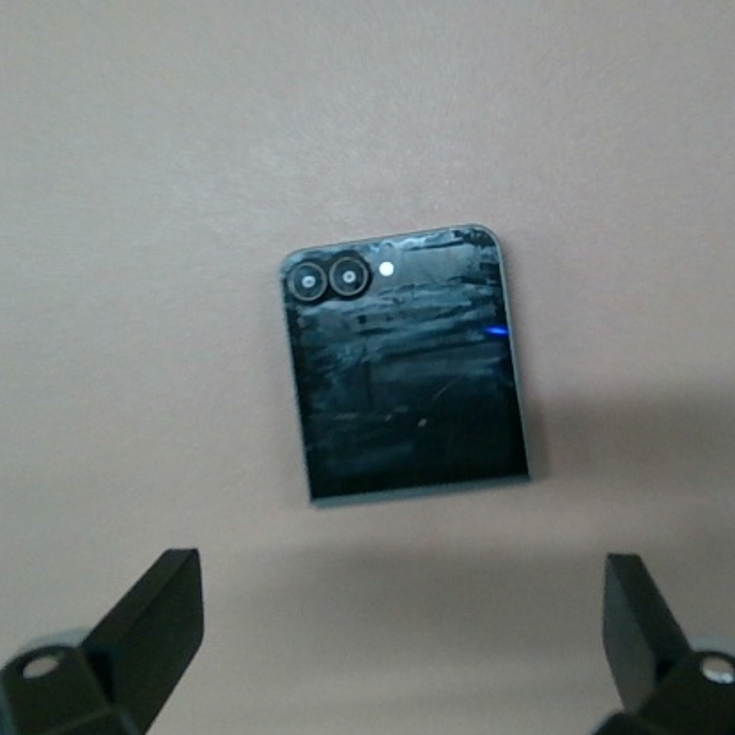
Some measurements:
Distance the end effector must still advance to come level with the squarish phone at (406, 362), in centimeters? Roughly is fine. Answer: About 6 centimeters
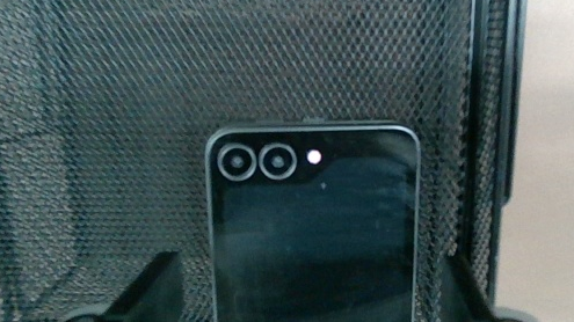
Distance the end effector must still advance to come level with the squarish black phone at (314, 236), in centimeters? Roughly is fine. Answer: About 2 centimeters
